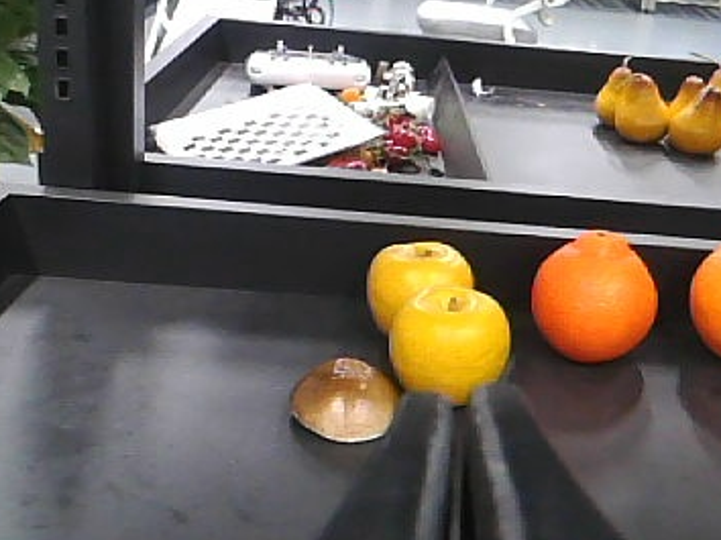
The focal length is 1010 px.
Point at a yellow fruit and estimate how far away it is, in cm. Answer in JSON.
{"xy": [449, 341], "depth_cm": 64.3}
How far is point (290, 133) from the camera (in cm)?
110.4
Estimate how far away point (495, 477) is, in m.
0.096
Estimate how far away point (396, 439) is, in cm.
10.9
